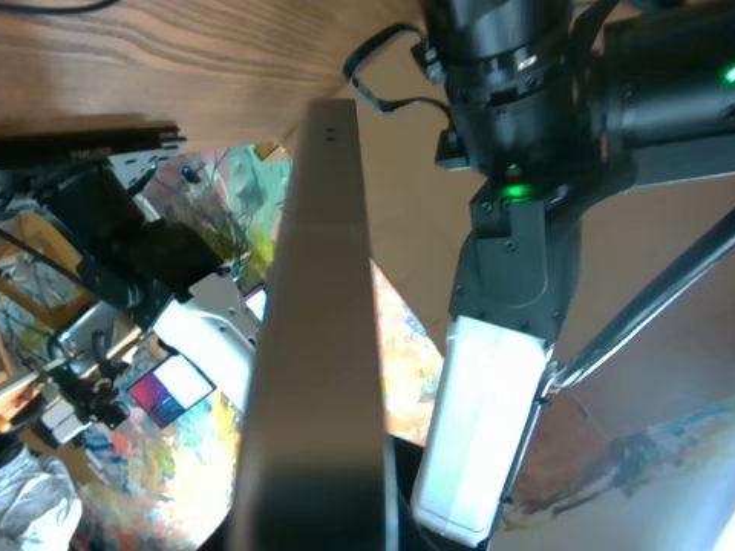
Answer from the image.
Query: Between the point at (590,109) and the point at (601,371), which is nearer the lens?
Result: The point at (590,109) is closer.
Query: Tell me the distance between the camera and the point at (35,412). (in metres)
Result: It's 1.570 meters away.
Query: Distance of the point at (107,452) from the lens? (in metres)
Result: About 3.510 meters from the camera.
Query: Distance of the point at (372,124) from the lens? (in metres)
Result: 0.854 meters, roughly.
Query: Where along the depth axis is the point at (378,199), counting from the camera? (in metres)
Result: The depth is 0.893 meters.
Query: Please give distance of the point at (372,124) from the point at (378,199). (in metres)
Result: Around 0.129 meters.
